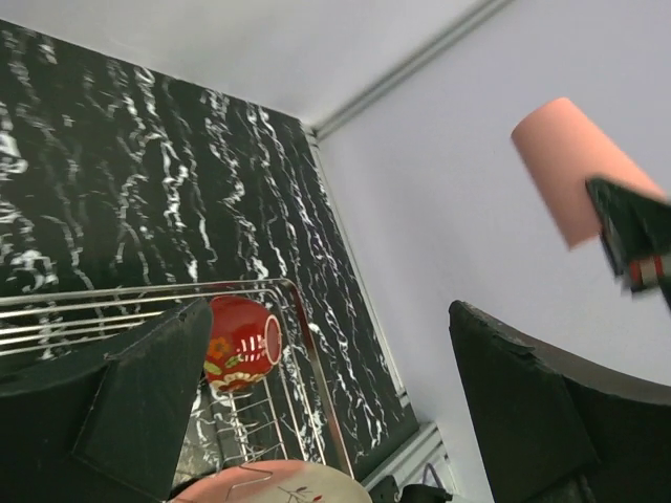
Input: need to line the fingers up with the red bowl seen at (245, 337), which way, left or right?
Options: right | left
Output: left
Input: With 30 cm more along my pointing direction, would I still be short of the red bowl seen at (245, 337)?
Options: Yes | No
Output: No
